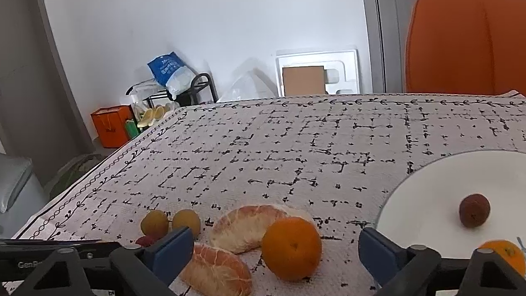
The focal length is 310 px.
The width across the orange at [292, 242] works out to 3.9 centimeters.
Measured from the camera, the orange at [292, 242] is 18.9 centimeters away.
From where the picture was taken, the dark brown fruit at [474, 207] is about 18.5 centimeters away.
